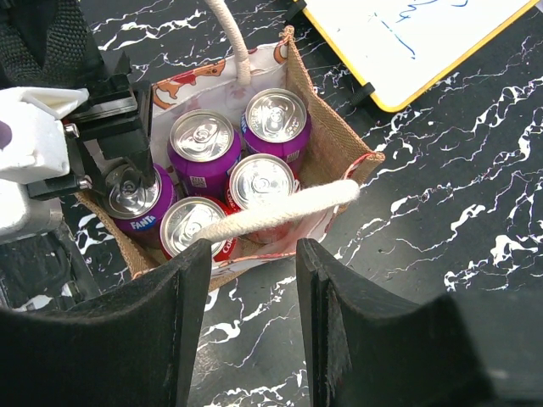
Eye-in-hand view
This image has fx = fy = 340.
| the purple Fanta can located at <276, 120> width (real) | 6.0 centimetres |
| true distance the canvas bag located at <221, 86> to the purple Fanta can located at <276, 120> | 5.8 centimetres |
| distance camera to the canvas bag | 29.7 centimetres |
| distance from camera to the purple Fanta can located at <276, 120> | 29.3 centimetres |
